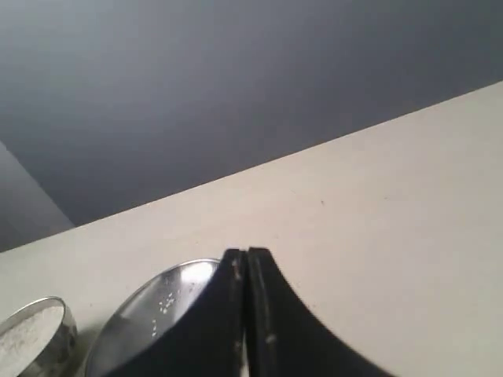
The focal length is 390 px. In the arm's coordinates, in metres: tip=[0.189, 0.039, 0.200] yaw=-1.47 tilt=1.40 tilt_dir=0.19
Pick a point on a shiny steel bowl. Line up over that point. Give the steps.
Shiny steel bowl: at (51, 361)
Where the gripper would land: below the image
Gap right in the image ~ -0.328 m
Gap up in the image ~ 0.170 m
Image right, in the arm's axes = (cos(yaw), sin(yaw)) = (cos(-1.47), sin(-1.47)) = (0.101, -0.995)
Image up, in the arm's axes = (-sin(yaw), cos(yaw)) = (0.995, 0.101)
Move = gap right * image right + gap up * image up = -0.328 * (0.101, -0.995) + 0.170 * (0.995, 0.101) = (0.136, 0.344) m
New position = tip + move = (0.189, 0.039) + (0.136, 0.344) = (0.325, 0.383) m
Length of the move = sqrt(0.136**2 + 0.344**2) = 0.370 m
Already lined up (within 0.02 m)? 0.370 >= 0.02, so no
